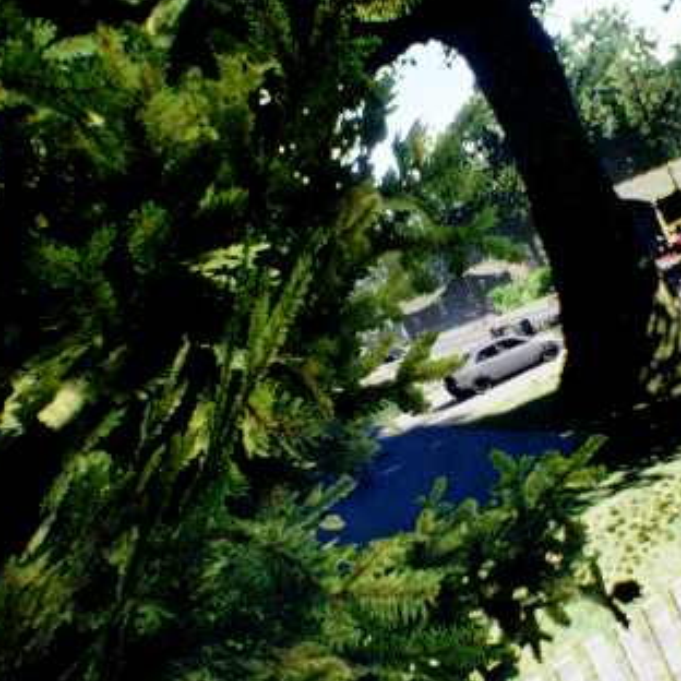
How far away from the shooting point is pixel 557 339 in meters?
26.0

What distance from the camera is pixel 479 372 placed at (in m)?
25.6

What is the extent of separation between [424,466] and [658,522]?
32.4 feet

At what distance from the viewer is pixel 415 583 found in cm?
166

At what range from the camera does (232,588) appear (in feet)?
5.01

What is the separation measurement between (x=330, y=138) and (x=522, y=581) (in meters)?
2.13

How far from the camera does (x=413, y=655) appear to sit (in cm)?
150

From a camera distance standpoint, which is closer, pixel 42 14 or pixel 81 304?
pixel 81 304

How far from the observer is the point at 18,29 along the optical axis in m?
1.78

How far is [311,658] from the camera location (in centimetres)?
157

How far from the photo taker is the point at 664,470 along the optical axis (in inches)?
394

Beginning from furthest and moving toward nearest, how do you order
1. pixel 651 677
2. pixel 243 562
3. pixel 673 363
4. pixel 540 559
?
pixel 673 363, pixel 651 677, pixel 540 559, pixel 243 562

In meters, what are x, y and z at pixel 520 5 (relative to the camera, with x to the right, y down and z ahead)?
(3.87, -7.11, 14.75)

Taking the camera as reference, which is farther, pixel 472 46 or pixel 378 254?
pixel 472 46

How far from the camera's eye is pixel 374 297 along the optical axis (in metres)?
3.68

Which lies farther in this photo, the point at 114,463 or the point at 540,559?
the point at 540,559

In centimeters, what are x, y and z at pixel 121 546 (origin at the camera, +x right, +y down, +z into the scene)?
(-60, 57, 200)

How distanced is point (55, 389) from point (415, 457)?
1763 cm

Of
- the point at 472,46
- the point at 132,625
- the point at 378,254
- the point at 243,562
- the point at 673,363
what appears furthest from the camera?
the point at 472,46

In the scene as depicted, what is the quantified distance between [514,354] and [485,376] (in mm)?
1360

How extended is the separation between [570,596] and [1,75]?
2802 millimetres

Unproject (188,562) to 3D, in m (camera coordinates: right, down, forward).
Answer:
(-0.32, 0.47, 1.52)

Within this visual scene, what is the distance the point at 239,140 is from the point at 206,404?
1.25 meters
